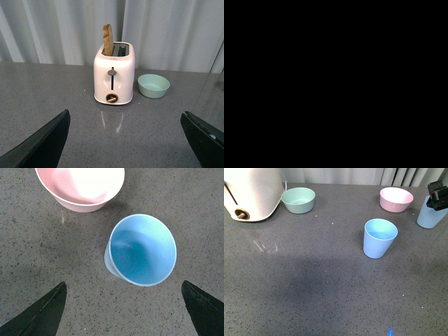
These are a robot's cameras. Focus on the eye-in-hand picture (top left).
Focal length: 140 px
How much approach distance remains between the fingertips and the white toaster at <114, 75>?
approximately 26 centimetres
